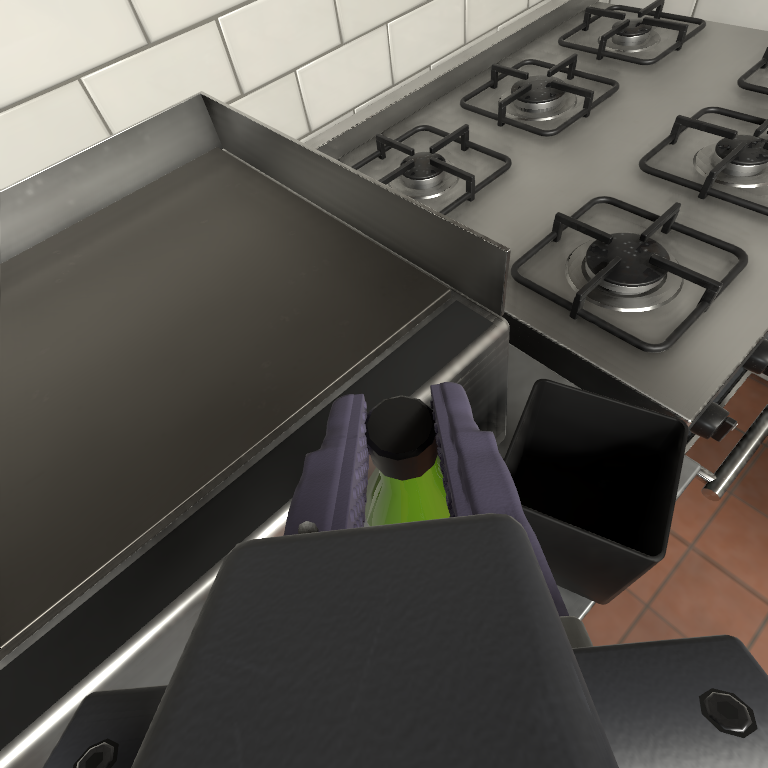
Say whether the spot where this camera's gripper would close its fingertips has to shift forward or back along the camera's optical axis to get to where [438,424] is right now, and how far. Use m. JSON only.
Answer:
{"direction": "back", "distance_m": 0.032}

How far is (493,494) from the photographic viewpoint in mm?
102

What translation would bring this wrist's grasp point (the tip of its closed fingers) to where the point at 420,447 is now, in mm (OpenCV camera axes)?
(6, 10, -21)

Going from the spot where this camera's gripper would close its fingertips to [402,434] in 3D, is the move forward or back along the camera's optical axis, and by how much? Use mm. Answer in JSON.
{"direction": "back", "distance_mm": 18}

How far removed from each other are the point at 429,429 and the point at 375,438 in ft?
0.06

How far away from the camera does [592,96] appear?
2.656 feet

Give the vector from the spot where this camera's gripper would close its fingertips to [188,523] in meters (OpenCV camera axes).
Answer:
(-0.122, 0.074, 0.118)

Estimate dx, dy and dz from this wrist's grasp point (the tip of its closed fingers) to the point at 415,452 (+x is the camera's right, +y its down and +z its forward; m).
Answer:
(0.004, 0.012, -0.022)

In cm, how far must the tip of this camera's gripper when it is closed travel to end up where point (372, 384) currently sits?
16.1

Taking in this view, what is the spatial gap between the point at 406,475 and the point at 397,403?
2.4 centimetres

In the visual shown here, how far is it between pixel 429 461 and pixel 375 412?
24mm

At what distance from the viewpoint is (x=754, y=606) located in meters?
1.14

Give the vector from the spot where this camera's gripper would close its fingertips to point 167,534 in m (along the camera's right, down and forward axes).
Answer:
(-0.134, 0.080, 0.117)

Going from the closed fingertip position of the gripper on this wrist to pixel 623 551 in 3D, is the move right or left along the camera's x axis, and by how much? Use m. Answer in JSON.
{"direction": "right", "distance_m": 0.138}

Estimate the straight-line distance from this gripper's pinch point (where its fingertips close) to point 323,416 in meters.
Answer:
0.16

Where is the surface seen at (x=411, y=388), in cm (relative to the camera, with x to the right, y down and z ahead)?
(1.8, 0.3, 32.2)

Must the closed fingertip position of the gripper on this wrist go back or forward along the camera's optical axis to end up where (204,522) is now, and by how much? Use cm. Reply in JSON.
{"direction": "forward", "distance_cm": 11.7}

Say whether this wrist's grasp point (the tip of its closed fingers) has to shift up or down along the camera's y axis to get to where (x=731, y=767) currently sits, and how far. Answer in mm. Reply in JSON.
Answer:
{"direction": "down", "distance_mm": 26}

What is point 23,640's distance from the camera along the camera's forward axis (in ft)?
0.84

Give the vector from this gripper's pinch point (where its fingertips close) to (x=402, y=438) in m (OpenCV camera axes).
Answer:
(0.000, 0.008, -0.019)
